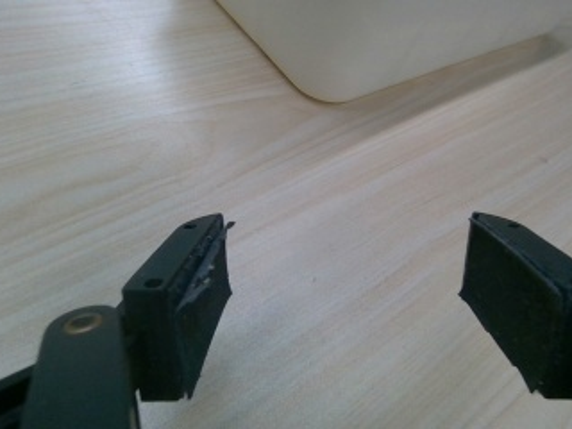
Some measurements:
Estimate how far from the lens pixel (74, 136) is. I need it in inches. Approx. 6.9 inches
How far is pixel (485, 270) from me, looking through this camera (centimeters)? Approx. 8.7 centimeters
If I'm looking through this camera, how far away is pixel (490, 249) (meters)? Approx. 0.085 meters
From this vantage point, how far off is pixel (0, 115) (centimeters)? Approx. 17.4 centimeters
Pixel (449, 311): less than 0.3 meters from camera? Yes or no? Yes
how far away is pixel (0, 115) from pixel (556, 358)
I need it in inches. Approx. 8.4 inches
